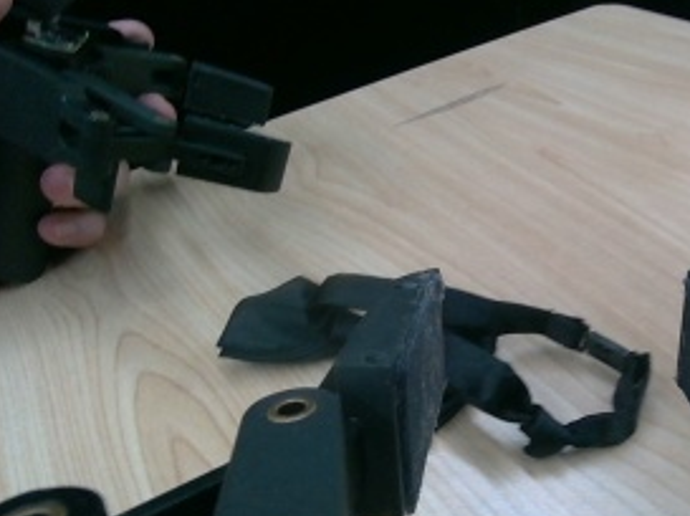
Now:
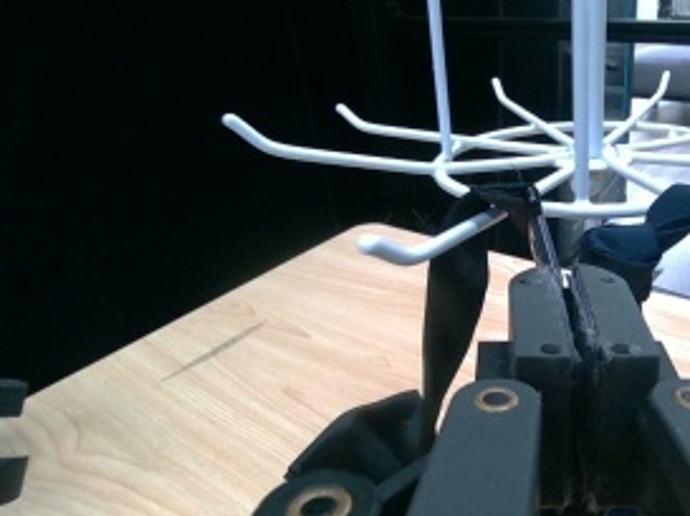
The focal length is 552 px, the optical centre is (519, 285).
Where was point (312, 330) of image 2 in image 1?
[562, 98]
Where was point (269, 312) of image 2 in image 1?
[507, 75]
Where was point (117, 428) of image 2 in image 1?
[355, 162]
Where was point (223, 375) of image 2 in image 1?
[465, 129]
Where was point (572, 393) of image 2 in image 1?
on the gripper
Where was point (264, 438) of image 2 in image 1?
[523, 196]
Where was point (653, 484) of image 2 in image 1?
on the gripper
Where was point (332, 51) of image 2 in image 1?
out of view
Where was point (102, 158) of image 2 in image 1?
out of view
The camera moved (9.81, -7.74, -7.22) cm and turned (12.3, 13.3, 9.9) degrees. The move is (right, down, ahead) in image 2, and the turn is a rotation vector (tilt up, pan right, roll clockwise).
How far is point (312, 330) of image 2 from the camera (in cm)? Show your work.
Match in image 1: (562, 98)
Lens distortion: small
Without the rotation = (562, 98) rotated by (-12.3, -13.3, -9.9) degrees = (412, 228)
Parallax in y = 228 - 330 = -102 px
Pixels from centre = 228 - 285 = -57 px
Depth = (focal length * move down - pixels from centre * move ahead) / parallax = (552 * (-7.74) - (-57) * (-7.22)) / (-102) = (-4272.48 - 411.54) / (-102) = -4684.02 / (-102) = 45.9 cm
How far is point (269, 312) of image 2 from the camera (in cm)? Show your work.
Match in image 1: (507, 75)
Lens distortion: small
Without the rotation = (507, 75) rotated by (-12.3, -13.3, -9.9) degrees = (354, 213)
Parallax in y = 213 - 312 = -99 px
Pixels from centre = 213 - 285 = -72 px
Depth = (focal length * move down - pixels from centre * move ahead) / parallax = (552 * (-7.74) - (-72) * (-7.22)) / (-99) = (-4272.48 - 519.84) / (-99) = -4792.32 / (-99) = 48.4 cm
